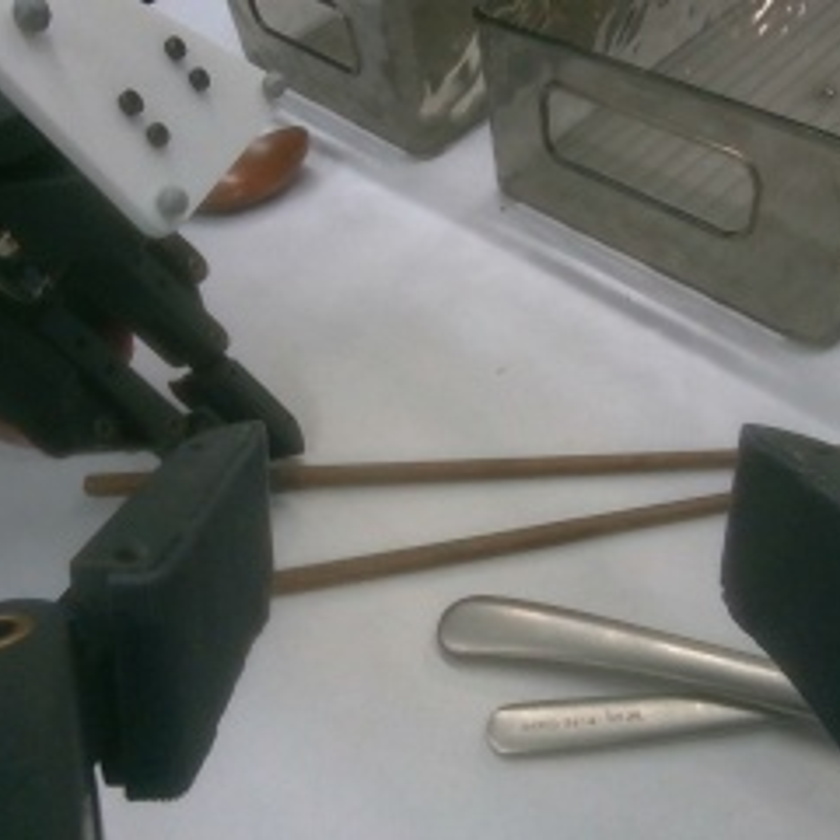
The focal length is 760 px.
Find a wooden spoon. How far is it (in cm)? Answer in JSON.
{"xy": [264, 173], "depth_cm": 33.5}
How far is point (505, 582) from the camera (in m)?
0.219
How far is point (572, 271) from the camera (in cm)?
28.8
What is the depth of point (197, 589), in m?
0.074
